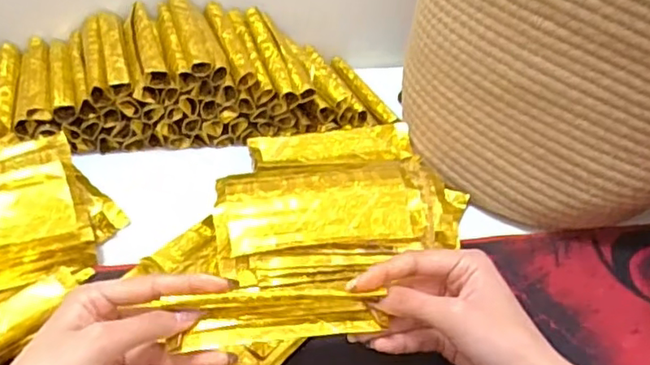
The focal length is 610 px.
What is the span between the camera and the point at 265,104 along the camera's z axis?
1.823 ft

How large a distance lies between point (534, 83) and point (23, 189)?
0.383 metres

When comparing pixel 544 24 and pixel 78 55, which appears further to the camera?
pixel 78 55

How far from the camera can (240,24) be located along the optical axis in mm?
605

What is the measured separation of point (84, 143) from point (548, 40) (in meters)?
0.403

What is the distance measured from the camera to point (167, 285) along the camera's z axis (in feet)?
1.159

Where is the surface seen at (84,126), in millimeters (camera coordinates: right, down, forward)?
(-213, -49, 537)

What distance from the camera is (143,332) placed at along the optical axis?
13.29 inches

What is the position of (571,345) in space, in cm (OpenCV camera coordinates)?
(16.7, 11.1, 41.0)

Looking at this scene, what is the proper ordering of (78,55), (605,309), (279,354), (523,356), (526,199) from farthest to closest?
(78,55) → (526,199) → (605,309) → (279,354) → (523,356)

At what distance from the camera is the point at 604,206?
18.13 inches

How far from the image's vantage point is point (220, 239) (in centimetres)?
42.7

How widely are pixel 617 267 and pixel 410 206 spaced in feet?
0.570

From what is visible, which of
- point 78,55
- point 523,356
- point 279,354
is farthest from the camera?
point 78,55

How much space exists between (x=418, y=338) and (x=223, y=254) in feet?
0.476

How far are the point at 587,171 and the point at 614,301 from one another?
98 mm

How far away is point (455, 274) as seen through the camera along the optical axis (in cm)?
37.7

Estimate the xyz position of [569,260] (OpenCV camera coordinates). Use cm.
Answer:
(19.3, 6.2, 47.9)

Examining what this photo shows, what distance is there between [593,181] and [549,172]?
0.032m

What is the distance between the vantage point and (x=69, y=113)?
0.530 m

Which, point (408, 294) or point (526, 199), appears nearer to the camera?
point (408, 294)

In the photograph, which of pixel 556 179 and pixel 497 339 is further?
pixel 556 179

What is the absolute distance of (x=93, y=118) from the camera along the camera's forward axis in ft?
1.756
